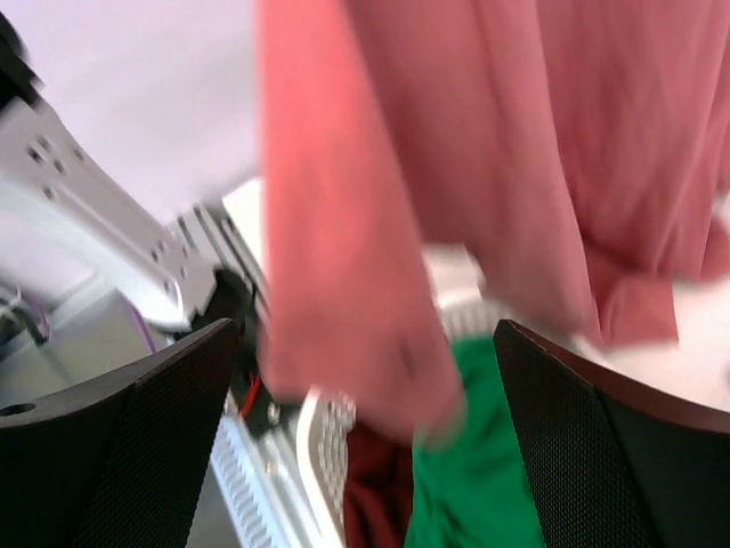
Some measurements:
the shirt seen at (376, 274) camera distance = 159 mm.
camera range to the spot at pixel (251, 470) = 448 mm.
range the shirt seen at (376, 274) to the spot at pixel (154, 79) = 565 mm.
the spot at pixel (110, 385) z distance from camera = 91 mm.
